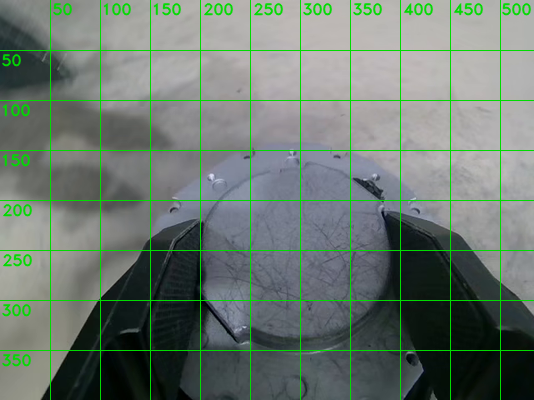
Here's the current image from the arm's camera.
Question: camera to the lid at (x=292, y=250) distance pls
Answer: Somewhere near 9.1 cm.

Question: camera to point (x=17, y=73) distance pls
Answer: Estimated at 12.1 cm.

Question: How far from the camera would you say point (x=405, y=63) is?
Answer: 20.4 cm from the camera.

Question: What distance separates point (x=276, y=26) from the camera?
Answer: Depth: 24.1 cm.

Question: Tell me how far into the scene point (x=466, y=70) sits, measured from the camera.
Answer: Estimated at 19.6 cm.

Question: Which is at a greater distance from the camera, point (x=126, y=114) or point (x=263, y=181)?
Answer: Point (x=126, y=114), I'd say.

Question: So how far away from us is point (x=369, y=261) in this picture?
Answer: 8.9 cm.

